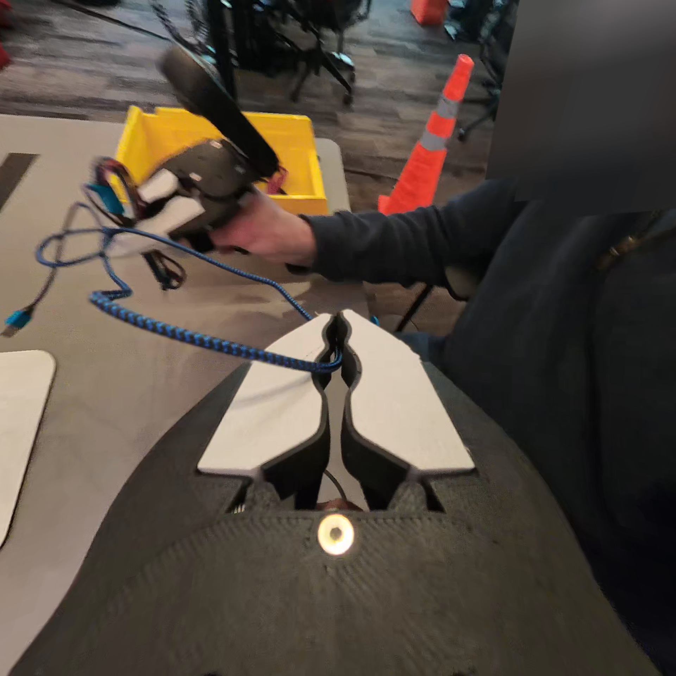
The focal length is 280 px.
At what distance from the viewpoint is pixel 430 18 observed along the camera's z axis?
10.451ft

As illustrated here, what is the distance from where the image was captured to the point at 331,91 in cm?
221.2

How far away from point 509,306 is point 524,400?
0.346 ft

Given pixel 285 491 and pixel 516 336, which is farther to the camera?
pixel 516 336

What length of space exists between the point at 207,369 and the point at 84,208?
36.9 cm

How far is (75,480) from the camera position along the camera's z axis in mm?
304

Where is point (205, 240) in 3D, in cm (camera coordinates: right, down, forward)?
(-13.5, -9.9, 28.9)

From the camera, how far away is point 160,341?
386 mm

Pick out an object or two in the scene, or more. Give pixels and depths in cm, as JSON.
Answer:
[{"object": "counter", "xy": [110, 384], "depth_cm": 35.2}]

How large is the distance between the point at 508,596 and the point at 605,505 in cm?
30.6

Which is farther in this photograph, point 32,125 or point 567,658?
point 32,125

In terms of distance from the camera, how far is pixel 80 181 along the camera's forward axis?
497 millimetres

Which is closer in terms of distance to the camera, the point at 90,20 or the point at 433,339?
the point at 433,339

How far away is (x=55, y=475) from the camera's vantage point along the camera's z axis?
0.303 meters

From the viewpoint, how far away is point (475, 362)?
345 millimetres

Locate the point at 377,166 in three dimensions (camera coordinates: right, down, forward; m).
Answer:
(0.256, -1.109, 1.836)

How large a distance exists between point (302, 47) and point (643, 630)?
11.520 ft

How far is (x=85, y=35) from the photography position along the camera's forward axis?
2095 mm
